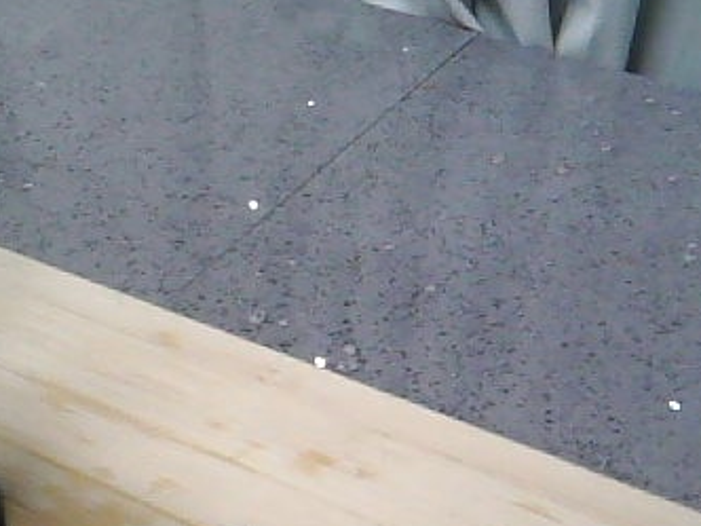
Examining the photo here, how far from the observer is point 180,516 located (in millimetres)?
272

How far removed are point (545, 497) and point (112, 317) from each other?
14.9 centimetres

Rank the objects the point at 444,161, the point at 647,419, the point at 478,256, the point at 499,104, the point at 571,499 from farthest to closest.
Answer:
the point at 499,104
the point at 444,161
the point at 478,256
the point at 647,419
the point at 571,499

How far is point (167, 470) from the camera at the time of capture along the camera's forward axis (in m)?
0.28

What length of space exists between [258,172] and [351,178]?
0.134 feet

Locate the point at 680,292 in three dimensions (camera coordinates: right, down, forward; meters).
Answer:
(0.128, 0.011, 0.399)

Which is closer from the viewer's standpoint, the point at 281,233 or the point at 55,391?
the point at 55,391

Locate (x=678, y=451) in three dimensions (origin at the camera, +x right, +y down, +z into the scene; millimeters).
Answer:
(104, 60, 328)

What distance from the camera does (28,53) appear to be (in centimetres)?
53.5

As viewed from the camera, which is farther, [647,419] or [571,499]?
[647,419]

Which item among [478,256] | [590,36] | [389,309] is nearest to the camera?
[389,309]

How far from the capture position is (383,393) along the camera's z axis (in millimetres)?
315

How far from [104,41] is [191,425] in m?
0.32

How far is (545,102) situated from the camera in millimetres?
529

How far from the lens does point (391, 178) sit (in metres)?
0.46

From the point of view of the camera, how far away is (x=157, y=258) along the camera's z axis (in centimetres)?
39.6

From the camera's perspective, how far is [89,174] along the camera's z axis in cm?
44.3

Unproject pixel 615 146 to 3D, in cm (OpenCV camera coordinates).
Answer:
(12.7, -5.6, 49.3)

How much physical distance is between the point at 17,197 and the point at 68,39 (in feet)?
0.52

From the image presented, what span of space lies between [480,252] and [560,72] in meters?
0.19

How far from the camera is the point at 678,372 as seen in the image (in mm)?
360

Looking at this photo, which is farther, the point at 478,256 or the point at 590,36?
the point at 590,36

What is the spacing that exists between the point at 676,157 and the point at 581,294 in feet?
0.43
